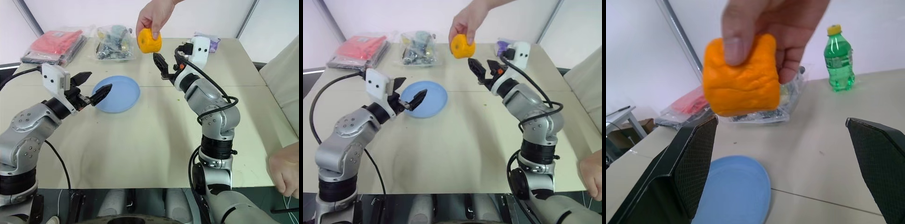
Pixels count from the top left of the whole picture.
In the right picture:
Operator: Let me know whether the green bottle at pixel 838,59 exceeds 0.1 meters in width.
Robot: No.
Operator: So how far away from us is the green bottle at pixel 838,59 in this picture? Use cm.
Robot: The depth is 46.7 centimeters.
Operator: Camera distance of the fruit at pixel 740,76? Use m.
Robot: 0.126 meters, roughly.
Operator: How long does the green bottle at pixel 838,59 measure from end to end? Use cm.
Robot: Around 16.6 centimeters long.
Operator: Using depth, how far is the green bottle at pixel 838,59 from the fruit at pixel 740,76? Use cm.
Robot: I get 42.5 centimeters.
